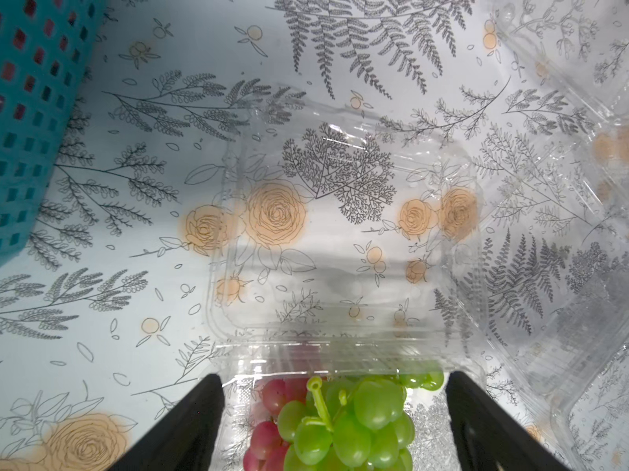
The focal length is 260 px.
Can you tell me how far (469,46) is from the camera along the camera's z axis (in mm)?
196

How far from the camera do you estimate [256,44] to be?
0.541 ft

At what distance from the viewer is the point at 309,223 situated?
0.603 feet

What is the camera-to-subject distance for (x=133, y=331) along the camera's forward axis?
167mm

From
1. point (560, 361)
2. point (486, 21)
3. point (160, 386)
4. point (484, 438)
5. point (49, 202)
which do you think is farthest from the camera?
point (560, 361)

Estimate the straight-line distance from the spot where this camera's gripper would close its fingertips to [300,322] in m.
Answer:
0.096

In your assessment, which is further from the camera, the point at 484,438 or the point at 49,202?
the point at 49,202

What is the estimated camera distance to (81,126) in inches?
5.94

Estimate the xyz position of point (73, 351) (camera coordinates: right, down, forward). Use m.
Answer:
(-0.137, 0.062, 0.161)

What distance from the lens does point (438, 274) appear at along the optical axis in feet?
0.693

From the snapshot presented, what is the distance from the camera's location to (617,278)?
262 mm

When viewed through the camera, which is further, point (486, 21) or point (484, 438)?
point (486, 21)

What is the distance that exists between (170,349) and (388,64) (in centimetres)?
23.0

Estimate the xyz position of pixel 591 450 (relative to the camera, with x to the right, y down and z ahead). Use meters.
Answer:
(0.312, 0.227, 0.279)

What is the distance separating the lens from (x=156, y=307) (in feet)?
0.552

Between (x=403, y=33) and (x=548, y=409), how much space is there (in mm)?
357

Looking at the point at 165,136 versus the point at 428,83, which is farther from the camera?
the point at 428,83

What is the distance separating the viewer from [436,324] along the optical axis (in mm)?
216

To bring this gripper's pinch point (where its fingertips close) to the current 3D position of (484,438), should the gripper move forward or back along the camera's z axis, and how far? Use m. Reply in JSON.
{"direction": "back", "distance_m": 0.033}

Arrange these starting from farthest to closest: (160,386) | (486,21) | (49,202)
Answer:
(486,21)
(160,386)
(49,202)

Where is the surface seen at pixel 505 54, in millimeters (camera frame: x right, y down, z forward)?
(155, -137, 204)

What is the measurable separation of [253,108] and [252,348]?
0.148 m

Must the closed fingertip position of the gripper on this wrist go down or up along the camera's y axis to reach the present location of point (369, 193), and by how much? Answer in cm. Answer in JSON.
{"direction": "up", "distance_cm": 7.9}

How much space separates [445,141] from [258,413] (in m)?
0.234

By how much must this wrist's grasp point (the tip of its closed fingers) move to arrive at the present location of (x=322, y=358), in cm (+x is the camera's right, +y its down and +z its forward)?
(0.1, 3.5, 10.1)

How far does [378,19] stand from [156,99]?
0.152 meters

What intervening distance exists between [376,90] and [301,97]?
0.055m
